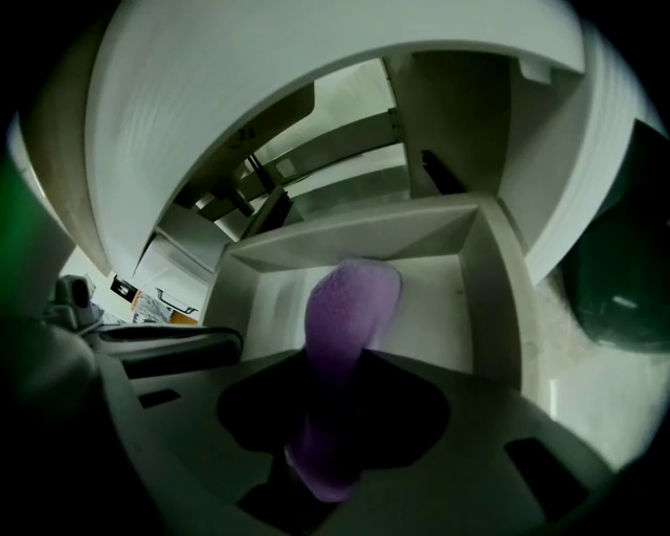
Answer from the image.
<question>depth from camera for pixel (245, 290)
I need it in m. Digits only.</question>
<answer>0.174</answer>
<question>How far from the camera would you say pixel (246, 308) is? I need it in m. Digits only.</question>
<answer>0.172</answer>
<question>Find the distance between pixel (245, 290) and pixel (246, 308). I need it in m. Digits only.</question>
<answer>0.021</answer>
